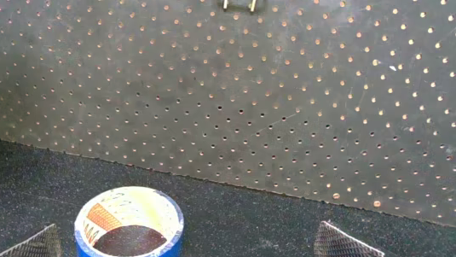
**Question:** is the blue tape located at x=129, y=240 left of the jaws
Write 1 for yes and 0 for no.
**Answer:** 1

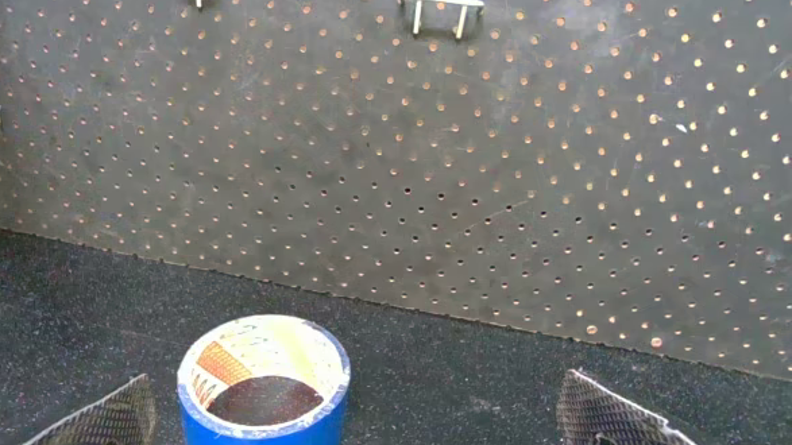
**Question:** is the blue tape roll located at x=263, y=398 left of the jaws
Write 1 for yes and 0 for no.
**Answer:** 1

